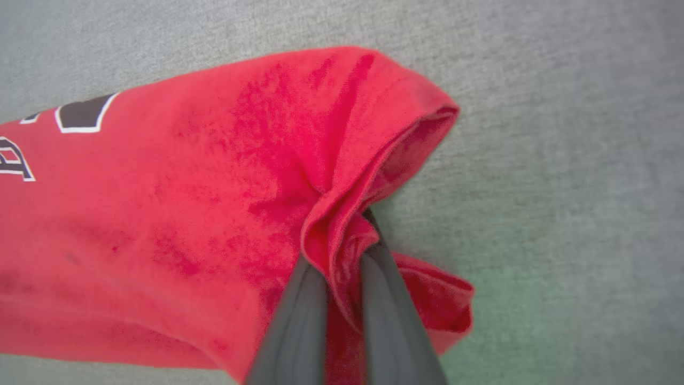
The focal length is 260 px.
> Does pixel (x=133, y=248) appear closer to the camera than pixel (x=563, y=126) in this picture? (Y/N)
N
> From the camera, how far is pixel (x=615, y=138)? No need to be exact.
around 79mm
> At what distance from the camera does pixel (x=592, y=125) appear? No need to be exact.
around 81mm
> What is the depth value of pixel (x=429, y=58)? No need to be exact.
around 94mm
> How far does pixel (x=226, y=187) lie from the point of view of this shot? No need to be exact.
around 105mm
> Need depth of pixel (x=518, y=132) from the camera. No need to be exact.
around 86mm
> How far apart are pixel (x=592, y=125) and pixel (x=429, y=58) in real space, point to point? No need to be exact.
around 57mm
